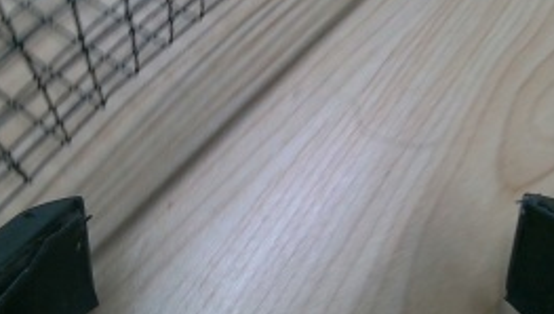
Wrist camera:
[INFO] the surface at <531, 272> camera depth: 8.7 cm
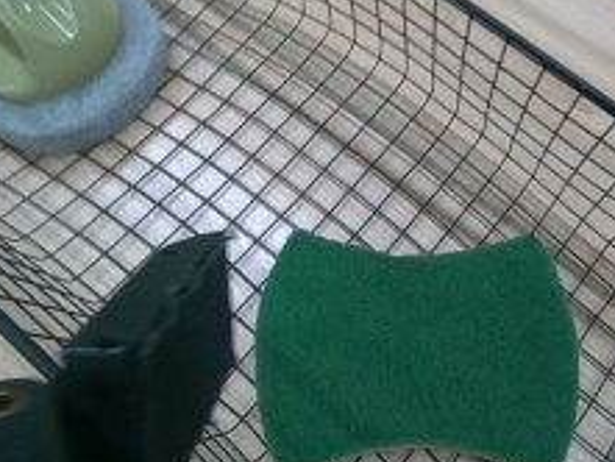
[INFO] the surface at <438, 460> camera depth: 19.6 cm
